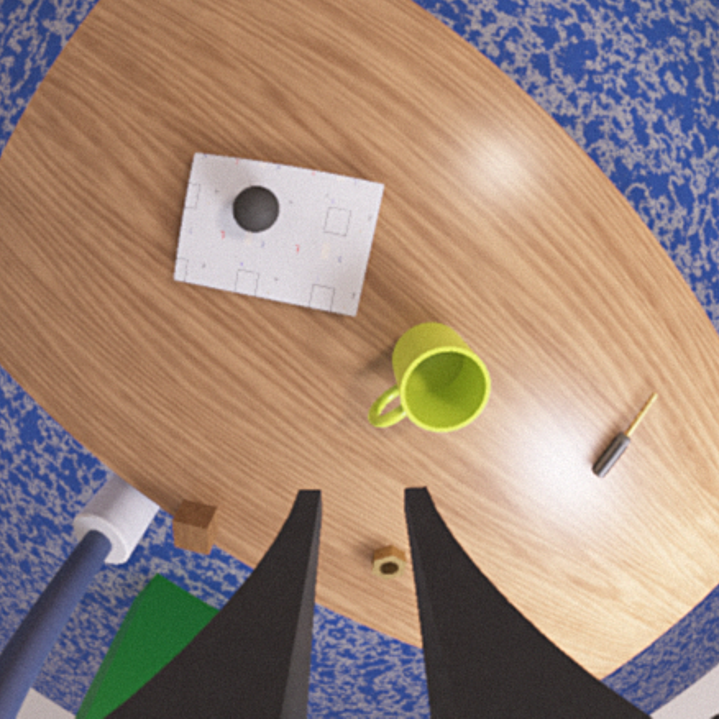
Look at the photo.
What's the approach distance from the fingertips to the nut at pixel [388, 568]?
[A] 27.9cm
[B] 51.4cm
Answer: A
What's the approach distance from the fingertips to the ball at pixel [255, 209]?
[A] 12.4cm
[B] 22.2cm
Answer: B
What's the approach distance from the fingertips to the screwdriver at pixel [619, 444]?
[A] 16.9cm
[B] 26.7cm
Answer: B
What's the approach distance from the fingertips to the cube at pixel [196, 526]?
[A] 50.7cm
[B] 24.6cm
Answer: B
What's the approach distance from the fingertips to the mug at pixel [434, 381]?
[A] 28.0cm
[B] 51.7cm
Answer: A
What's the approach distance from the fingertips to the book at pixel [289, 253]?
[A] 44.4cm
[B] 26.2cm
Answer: B
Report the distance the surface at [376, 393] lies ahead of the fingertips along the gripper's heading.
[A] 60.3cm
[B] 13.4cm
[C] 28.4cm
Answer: C
